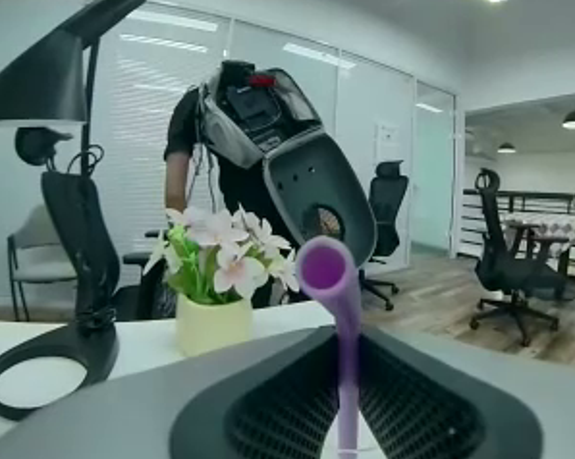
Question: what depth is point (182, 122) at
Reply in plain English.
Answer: The camera sees point (182, 122) at a depth of 99.3 cm.

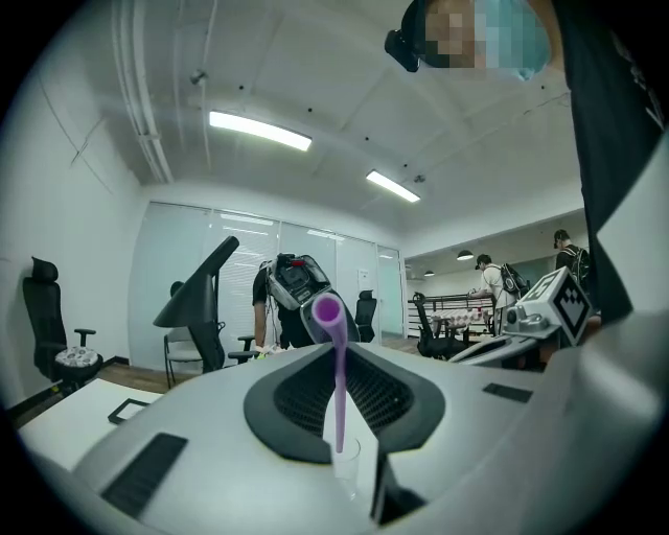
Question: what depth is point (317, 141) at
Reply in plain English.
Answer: The camera sees point (317, 141) at a depth of 224.3 cm.

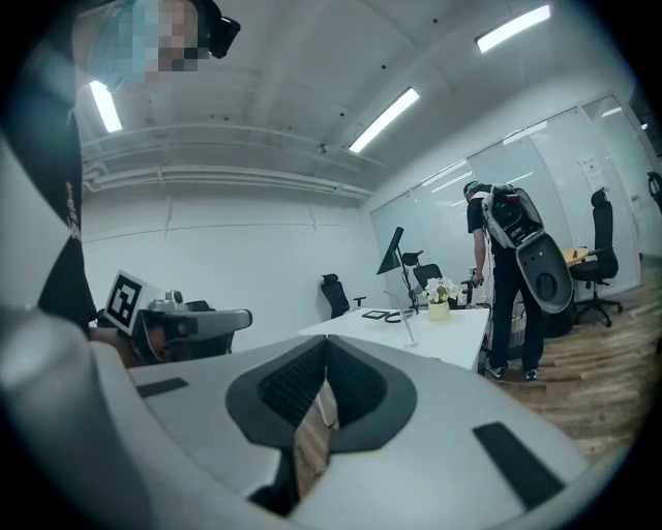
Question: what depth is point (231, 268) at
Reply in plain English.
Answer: The camera sees point (231, 268) at a depth of 213.6 cm.

